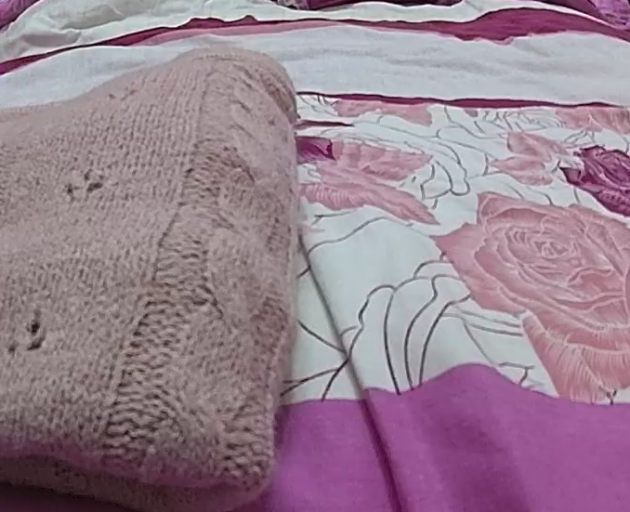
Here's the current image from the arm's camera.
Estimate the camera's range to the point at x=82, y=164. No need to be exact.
142 millimeters
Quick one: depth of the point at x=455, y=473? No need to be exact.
122 millimeters
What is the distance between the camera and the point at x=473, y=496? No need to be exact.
117 millimeters
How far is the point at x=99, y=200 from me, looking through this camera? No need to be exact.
131 millimeters
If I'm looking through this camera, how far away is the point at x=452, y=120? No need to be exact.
342 millimeters
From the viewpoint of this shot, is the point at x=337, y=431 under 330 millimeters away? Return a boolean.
true
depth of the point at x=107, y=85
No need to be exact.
180 millimeters
